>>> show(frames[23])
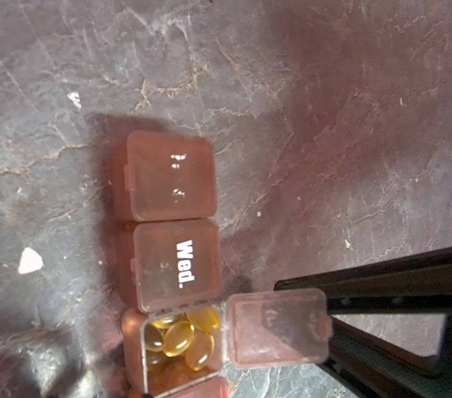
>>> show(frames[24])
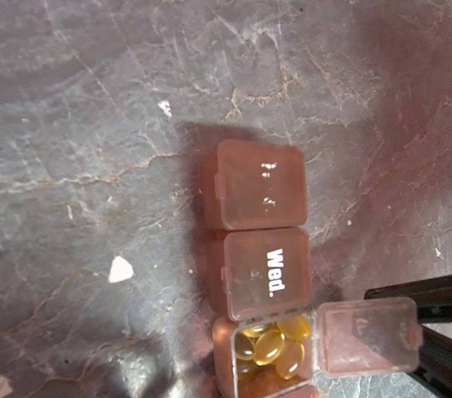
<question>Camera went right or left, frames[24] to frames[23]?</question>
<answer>right</answer>
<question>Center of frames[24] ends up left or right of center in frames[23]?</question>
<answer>left</answer>
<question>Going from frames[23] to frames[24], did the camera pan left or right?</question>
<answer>left</answer>
